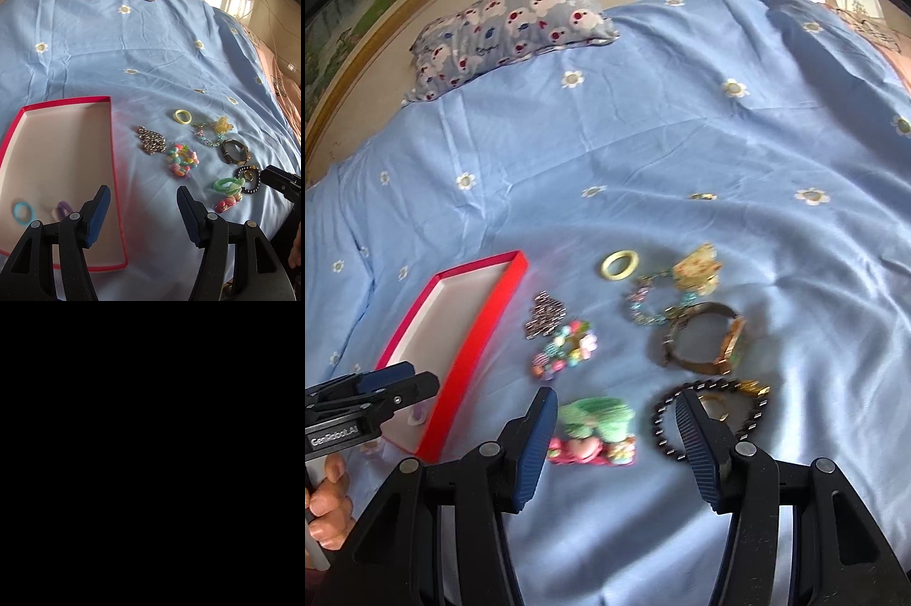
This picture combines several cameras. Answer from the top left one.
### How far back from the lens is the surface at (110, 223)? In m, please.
I'd estimate 0.152 meters.

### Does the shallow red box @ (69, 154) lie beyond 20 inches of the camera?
no

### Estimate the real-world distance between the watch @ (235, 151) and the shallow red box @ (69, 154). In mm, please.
It comes to 308 millimeters.

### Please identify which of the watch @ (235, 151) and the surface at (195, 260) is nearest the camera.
The surface at (195, 260), by the look of it.

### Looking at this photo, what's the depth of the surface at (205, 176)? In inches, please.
Close to 8.3 inches.

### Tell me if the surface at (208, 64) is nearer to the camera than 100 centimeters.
yes

